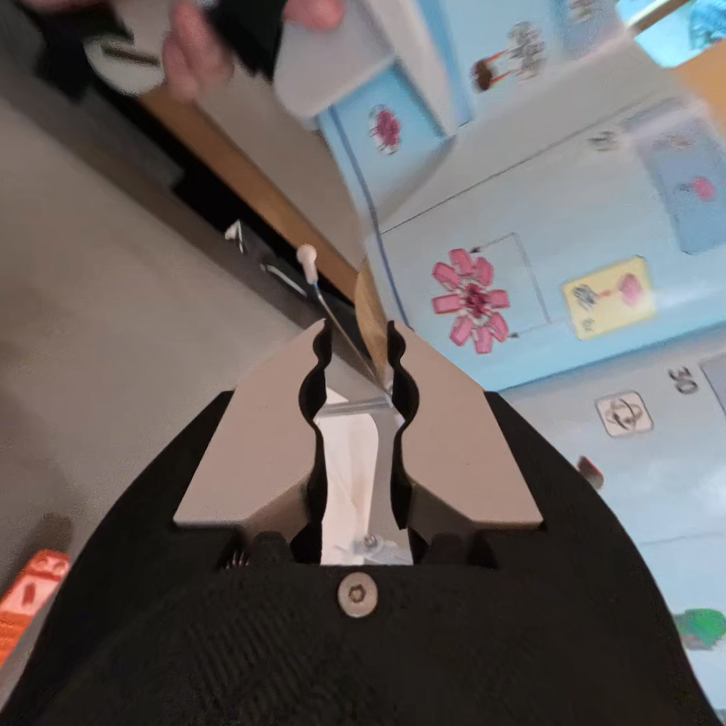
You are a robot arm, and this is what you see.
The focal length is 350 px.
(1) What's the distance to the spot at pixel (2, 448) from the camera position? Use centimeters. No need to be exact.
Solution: ~18 cm
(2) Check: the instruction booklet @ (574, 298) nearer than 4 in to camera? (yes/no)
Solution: No
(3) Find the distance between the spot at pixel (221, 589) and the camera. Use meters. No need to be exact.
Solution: ~0.05 m
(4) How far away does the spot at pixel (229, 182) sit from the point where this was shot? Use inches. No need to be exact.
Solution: ~11 in
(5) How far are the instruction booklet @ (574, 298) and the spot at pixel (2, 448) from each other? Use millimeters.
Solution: ~281 mm
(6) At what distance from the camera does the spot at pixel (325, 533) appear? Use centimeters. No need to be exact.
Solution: ~31 cm
